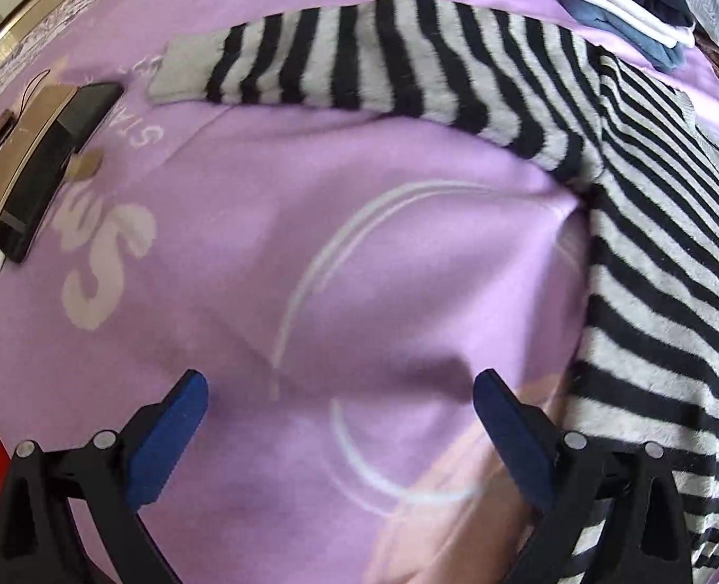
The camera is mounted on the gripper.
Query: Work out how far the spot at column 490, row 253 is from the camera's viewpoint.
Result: 12.2 cm
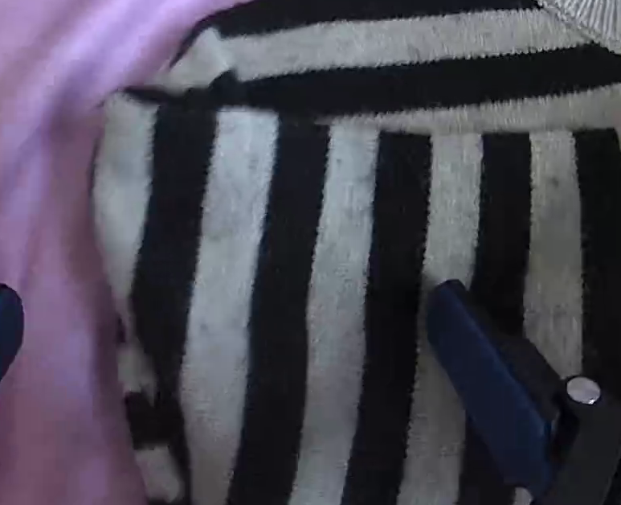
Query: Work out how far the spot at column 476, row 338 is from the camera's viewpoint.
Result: 9.1 cm
